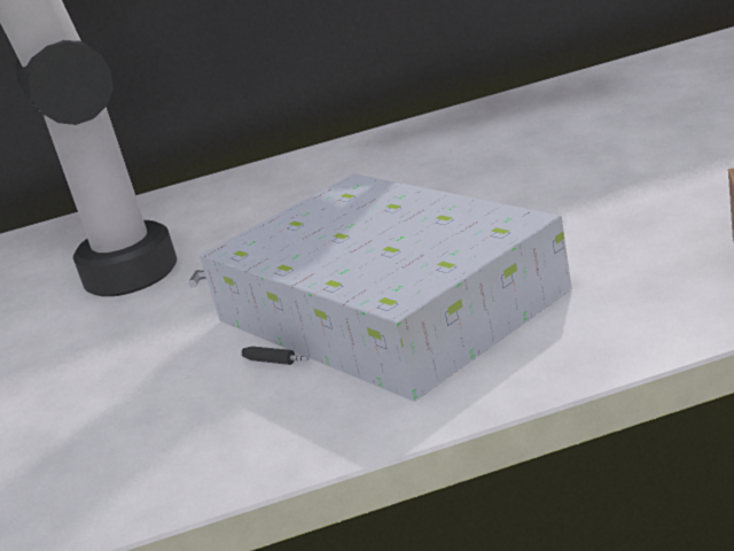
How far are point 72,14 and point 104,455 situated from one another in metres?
0.588

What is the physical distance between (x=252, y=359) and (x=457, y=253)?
162mm

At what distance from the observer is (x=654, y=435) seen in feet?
4.923

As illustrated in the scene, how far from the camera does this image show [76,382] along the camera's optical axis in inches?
30.67

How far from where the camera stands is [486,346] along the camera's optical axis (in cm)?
69.7

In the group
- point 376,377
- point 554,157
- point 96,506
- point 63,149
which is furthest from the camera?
point 554,157

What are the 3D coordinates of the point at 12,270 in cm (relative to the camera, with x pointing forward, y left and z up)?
(100.5, 33.2, 0.5)

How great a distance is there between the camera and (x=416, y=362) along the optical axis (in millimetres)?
656

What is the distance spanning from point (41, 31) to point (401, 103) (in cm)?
50.2

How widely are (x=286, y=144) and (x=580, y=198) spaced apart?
1.431 ft

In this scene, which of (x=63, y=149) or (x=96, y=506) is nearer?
(x=96, y=506)

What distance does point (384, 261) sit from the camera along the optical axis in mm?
716

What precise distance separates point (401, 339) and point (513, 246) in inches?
4.19

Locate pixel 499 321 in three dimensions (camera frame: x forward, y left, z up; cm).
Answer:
(70.1, -8.6, -3.0)

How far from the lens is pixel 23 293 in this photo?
3.115ft

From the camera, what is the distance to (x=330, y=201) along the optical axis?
0.831 m

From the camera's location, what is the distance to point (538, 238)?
710 mm

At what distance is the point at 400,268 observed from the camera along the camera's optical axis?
0.701m

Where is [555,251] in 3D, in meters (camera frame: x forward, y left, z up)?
(0.725, -0.127, 0.016)

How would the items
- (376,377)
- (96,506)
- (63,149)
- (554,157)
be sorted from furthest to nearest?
1. (554,157)
2. (63,149)
3. (376,377)
4. (96,506)

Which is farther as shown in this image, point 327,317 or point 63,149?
point 63,149

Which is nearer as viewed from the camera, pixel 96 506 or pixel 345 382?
pixel 96 506

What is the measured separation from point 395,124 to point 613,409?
0.578 metres
